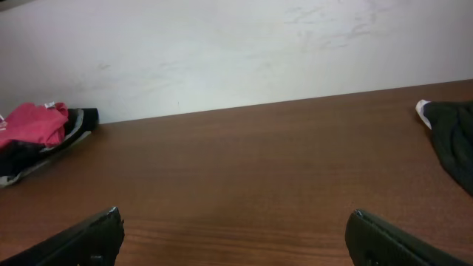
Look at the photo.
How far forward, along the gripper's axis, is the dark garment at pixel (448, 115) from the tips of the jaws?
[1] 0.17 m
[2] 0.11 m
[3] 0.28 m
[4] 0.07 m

3

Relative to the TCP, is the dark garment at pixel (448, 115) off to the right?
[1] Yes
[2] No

1

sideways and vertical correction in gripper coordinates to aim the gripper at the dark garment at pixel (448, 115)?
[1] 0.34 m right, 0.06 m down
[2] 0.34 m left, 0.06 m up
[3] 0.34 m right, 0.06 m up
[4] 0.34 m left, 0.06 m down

1

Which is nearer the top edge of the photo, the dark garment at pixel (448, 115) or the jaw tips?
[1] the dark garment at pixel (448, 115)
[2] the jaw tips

1

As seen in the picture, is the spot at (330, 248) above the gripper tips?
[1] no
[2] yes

1

